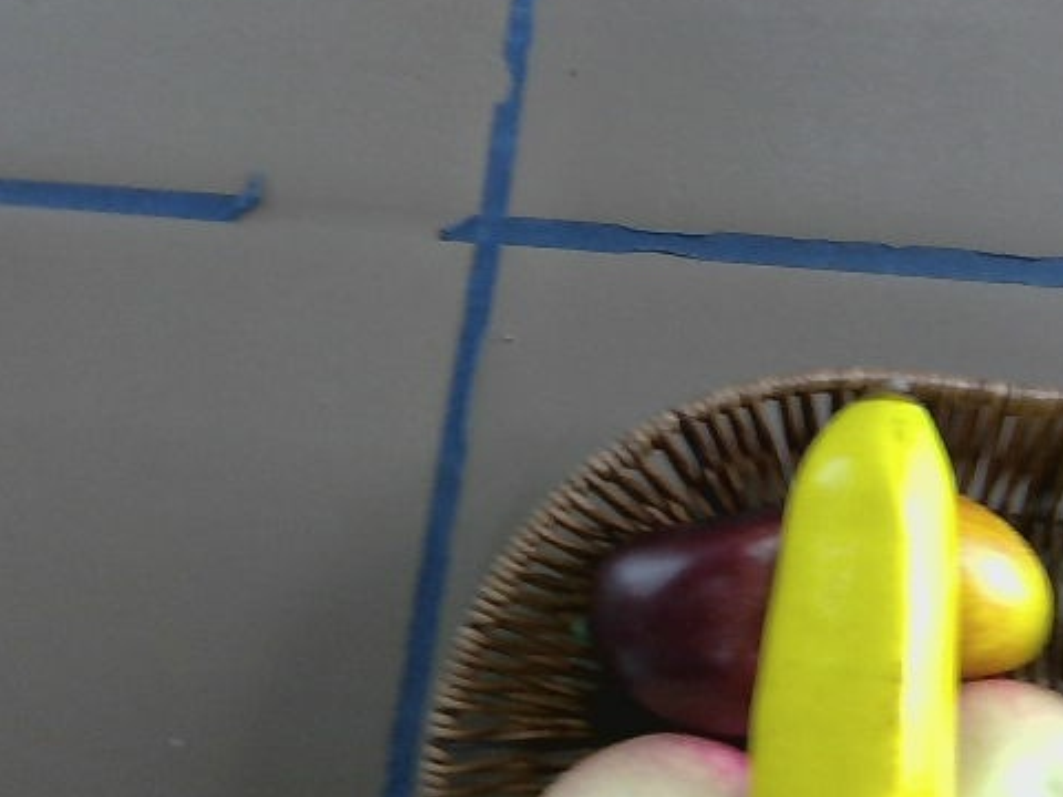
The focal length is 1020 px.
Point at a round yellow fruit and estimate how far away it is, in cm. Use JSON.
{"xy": [1004, 592], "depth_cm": 25.9}
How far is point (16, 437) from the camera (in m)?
0.361
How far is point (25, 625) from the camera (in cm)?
35.1
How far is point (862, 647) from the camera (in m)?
0.213
